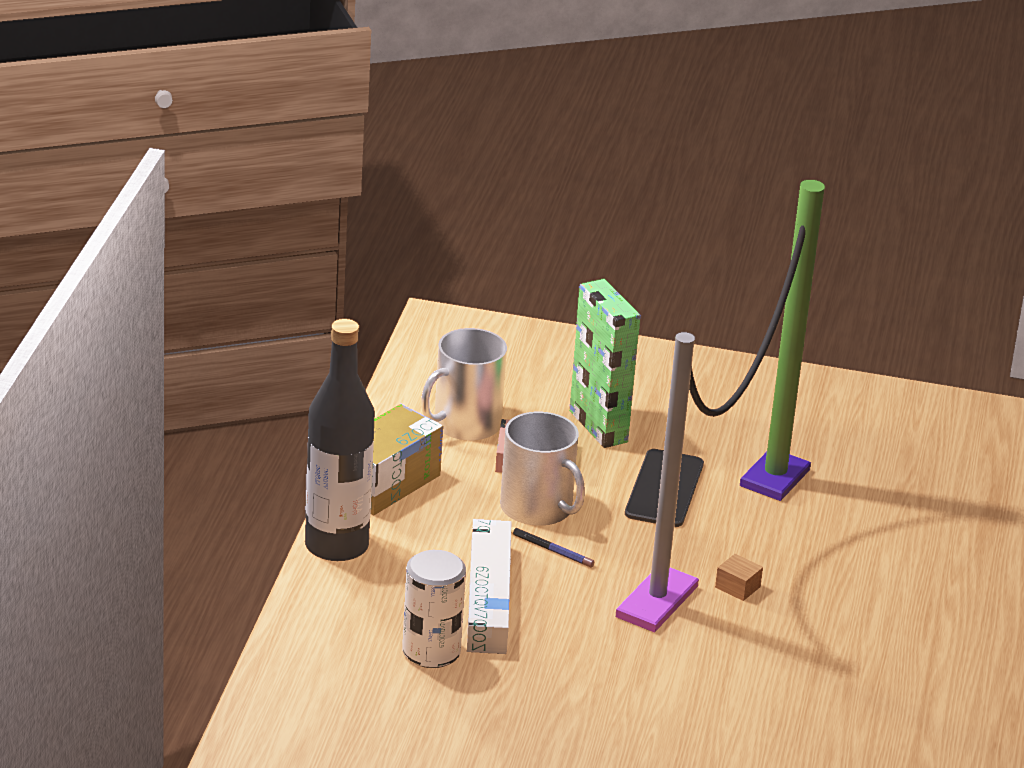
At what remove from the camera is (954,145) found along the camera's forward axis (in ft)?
21.62

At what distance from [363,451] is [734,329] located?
92.67 inches

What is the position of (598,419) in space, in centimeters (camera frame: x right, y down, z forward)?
(10.8, 4.4, 395.3)

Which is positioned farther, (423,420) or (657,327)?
(657,327)

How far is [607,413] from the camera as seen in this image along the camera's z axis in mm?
3928

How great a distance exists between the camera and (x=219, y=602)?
201.69 inches

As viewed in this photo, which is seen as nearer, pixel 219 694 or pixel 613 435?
pixel 613 435

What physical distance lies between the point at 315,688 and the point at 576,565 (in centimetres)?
39.0

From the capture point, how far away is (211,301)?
5.39 meters

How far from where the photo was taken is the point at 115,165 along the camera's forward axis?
16.576 ft

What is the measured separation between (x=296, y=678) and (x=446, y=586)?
0.657 feet

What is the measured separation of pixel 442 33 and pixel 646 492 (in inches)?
119.70

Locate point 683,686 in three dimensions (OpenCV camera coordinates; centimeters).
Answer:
(19.2, 33.9, 356.4)

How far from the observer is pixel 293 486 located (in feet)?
17.75

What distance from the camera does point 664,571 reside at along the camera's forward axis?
3657mm

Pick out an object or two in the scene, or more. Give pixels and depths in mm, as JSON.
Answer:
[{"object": "mug", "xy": [468, 384], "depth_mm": 3909}]

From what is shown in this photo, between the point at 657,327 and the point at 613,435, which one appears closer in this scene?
the point at 613,435

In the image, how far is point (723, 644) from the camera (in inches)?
143.07
